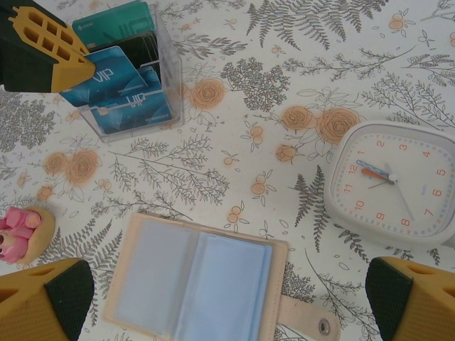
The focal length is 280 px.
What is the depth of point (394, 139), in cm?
22.0
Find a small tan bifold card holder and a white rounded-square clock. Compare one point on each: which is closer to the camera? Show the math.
Small tan bifold card holder: at (192, 282), depth: about 25.3 cm
White rounded-square clock: at (389, 191), depth: about 21.1 cm
Compare the depths: 21.1 < 25.3
Closer: white rounded-square clock
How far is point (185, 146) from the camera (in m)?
0.307
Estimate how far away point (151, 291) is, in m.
0.259
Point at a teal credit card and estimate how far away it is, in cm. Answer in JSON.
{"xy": [122, 21], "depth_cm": 30.2}
